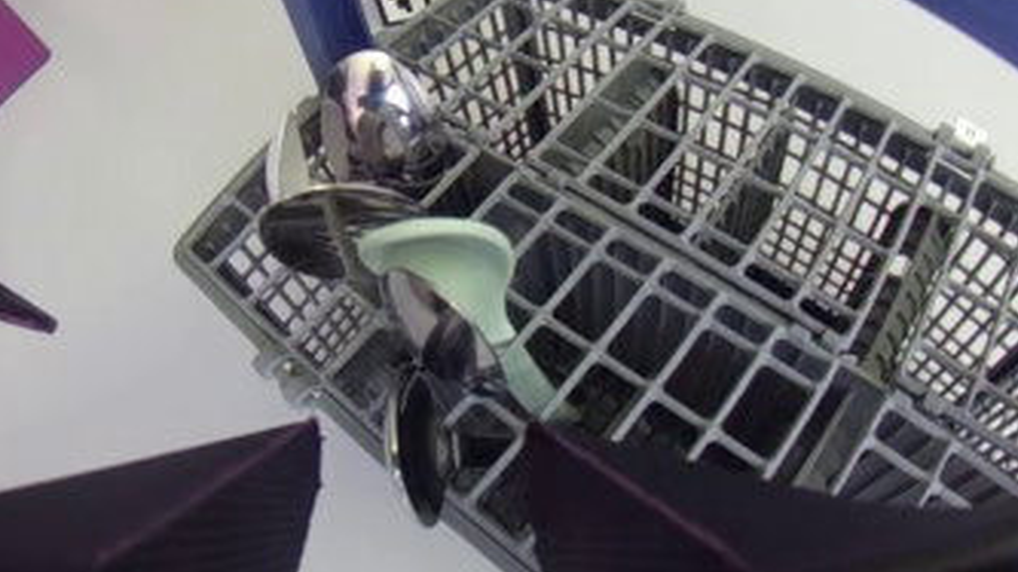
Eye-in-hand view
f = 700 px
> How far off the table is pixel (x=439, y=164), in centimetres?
12.1 cm
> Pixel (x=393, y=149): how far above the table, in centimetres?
13.4 cm
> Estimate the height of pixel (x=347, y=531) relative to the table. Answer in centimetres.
0.0 cm
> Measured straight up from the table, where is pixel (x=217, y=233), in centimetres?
11.8 cm
